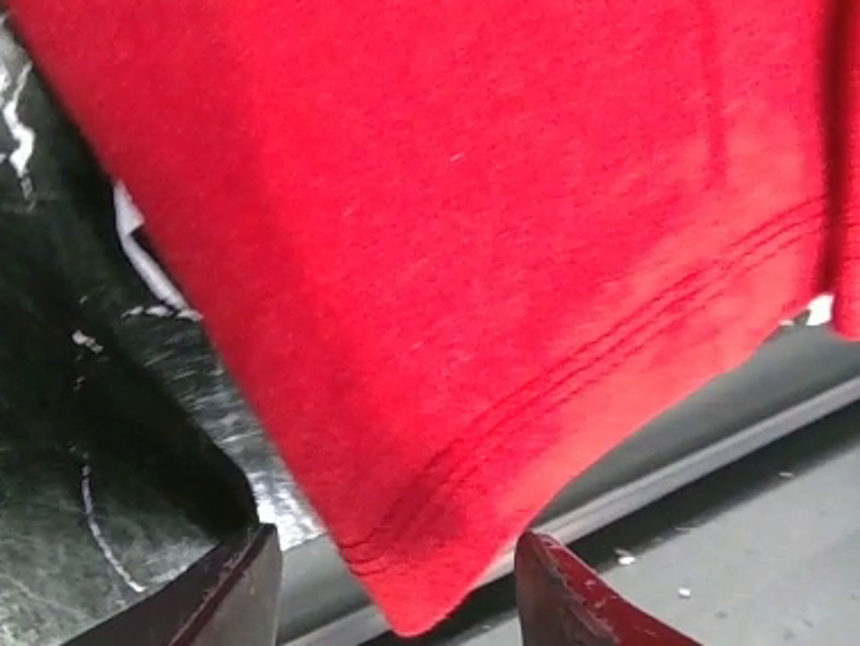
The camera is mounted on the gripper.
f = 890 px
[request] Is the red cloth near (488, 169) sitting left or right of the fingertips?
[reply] right
